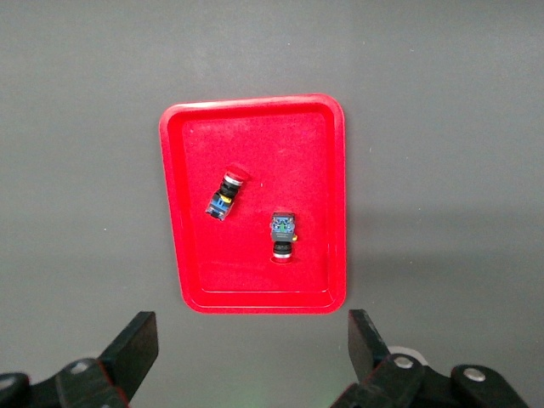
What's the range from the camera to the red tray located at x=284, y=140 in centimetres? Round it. 49
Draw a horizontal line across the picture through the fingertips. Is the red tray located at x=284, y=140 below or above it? above
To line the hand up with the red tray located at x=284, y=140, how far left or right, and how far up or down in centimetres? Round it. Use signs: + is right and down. 2, -13
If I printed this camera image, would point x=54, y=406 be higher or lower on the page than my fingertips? lower
